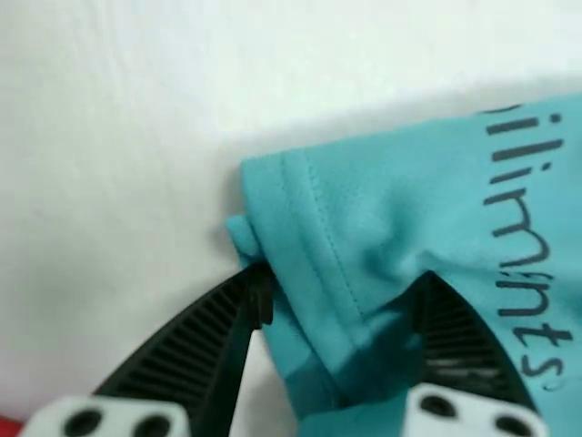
depth to the point at [298, 29]: 0.110 m
nearest to cam (the point at [73, 416]|the point at [55, 269]): the point at [73, 416]
depth at the point at [101, 177]: 0.120 m
depth reading for the point at [464, 49]: 0.111 m
the point at [268, 243] distance from viewpoint: 0.117 m
